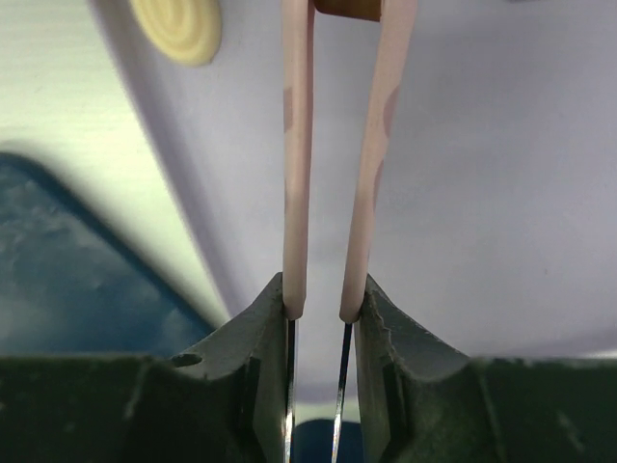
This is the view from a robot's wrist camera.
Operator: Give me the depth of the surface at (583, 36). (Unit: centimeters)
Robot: 14.4 centimeters
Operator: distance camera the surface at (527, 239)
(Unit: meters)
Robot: 0.188 meters
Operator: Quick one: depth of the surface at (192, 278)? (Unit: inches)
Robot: 7.9 inches
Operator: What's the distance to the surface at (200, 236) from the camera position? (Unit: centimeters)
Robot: 18.5 centimeters
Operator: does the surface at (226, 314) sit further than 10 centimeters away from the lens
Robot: yes
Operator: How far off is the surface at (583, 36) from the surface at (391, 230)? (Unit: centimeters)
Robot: 10.2 centimeters
